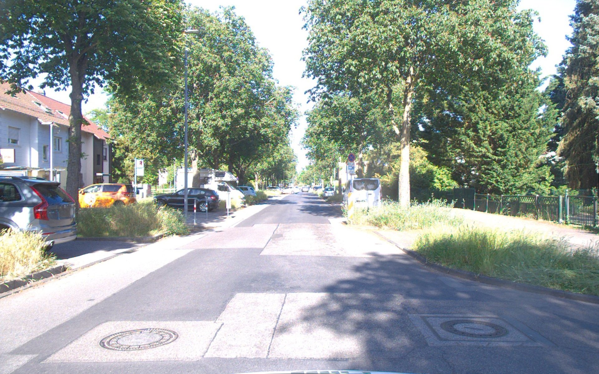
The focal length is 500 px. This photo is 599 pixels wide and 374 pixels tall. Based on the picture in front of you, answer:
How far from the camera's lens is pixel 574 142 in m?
31.0

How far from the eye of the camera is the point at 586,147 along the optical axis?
30778 mm

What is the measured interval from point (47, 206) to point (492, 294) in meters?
8.78

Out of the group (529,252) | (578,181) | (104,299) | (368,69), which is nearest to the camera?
(104,299)

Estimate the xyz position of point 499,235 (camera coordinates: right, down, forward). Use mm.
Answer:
(4098, 1030, 10590)

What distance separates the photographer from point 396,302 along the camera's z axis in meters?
6.85

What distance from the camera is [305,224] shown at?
21.1 m

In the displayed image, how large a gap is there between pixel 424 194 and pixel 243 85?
16.8m

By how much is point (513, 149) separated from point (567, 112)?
7.36 meters

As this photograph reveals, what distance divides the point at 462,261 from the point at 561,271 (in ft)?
6.30

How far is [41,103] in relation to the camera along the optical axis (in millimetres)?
45952

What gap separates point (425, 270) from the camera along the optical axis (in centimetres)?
961

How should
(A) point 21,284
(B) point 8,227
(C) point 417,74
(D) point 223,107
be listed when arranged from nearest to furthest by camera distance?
(A) point 21,284, (B) point 8,227, (C) point 417,74, (D) point 223,107

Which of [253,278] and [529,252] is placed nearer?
[253,278]

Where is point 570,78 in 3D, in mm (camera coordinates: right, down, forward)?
(15836, -5972, 29952)

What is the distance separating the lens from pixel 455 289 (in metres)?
7.76

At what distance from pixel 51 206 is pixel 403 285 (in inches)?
293

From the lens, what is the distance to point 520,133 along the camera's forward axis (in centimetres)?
2537

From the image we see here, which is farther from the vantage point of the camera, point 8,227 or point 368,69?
point 368,69

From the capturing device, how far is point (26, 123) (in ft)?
127

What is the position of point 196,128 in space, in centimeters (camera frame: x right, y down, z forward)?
(-698, -343, 3254)

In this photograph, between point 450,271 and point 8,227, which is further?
point 8,227

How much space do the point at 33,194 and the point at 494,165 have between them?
71.4 ft
